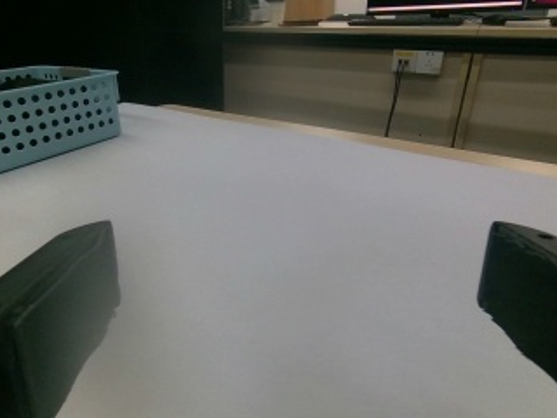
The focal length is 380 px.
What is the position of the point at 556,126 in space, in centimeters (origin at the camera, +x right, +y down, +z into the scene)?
(91.2, -27.2, 127.1)

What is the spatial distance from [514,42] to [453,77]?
0.20 m

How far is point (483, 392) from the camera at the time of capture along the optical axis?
0.571 ft

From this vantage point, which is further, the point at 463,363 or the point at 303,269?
the point at 303,269

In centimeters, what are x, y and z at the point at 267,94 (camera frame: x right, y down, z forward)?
(-5.3, -51.9, 172.1)

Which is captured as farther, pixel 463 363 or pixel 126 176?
pixel 126 176

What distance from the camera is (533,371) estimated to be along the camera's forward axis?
0.18 m

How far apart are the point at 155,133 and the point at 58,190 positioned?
7.37 inches

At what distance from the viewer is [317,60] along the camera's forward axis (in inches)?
60.79

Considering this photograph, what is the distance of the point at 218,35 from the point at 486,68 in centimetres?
94.1

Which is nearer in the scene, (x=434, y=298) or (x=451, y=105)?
(x=434, y=298)

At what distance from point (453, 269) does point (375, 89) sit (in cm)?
135.3

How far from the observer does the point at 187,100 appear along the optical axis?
4.355 feet

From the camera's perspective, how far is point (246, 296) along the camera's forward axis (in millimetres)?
231

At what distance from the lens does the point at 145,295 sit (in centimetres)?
23.1

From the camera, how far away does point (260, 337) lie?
0.665 feet

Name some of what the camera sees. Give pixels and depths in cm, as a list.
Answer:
- basket [0, 122]: 37.8 cm

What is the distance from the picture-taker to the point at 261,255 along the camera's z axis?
26.8 cm
